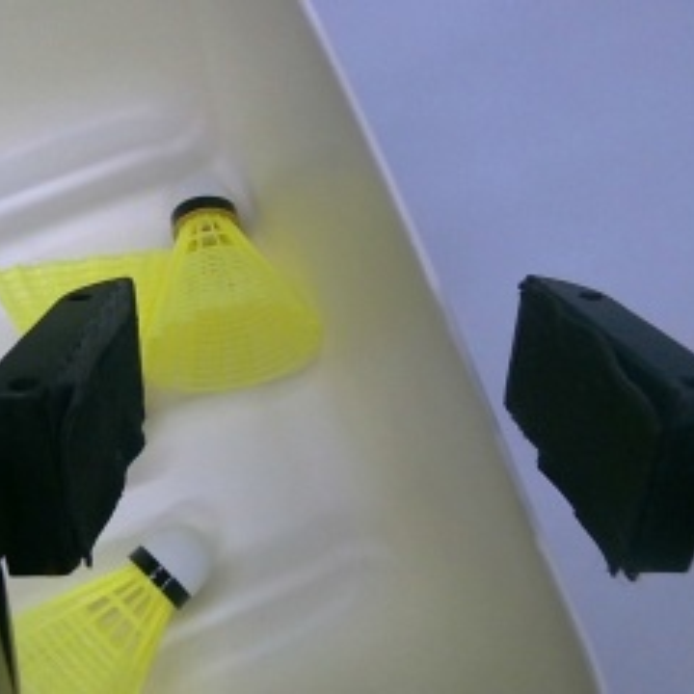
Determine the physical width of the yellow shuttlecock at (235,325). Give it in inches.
2.0

